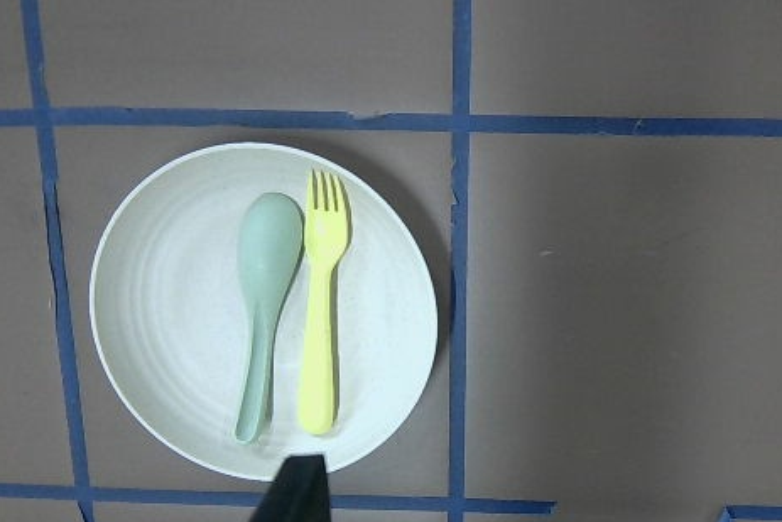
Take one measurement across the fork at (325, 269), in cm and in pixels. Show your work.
True size ~ 15.6 cm
Opposite edges: (319, 433), (329, 173)
Size in the image = sqrt((329 - 319)**2 + (433 - 173)**2) = 260 px
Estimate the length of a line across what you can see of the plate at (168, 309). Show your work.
True size ~ 19.8 cm
Opposite edges: (93, 335), (432, 284)
Size in the image = sqrt((432 - 93)**2 + (335 - 284)**2) = 343 px
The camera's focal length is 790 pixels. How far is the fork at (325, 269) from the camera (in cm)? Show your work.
Distance from the camera = focal length * true size / size in the image = 790 * 15.6 / 260 = 47.4 cm
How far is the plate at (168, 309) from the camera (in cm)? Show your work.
Distance from the camera = focal length * true size / size in the image = 790 * 19.8 / 343 = 45.6 cm
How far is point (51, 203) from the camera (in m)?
0.460
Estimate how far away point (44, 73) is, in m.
0.442
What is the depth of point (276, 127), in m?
0.448
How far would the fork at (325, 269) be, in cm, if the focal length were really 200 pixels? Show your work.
Distance from the camera = focal length * true size / size in the image = 200 * 15.6 / 260 = 12.0 cm
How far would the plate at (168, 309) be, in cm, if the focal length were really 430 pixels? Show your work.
Distance from the camera = focal length * true size / size in the image = 430 * 19.8 / 343 = 24.8 cm
